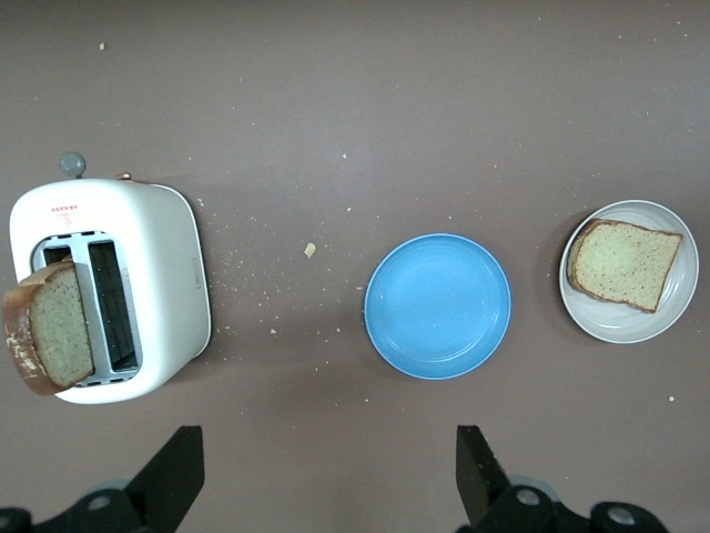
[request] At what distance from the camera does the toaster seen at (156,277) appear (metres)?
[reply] 0.428
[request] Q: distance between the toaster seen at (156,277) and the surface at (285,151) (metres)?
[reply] 0.239
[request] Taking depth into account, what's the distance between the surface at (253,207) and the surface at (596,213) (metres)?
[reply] 0.465
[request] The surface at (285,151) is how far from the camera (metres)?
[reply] 0.566
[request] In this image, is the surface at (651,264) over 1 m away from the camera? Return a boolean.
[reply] false
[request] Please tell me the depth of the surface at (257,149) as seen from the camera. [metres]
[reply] 0.564
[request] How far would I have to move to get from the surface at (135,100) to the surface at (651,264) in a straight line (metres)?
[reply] 0.725
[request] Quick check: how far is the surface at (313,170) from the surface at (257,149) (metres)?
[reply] 0.077
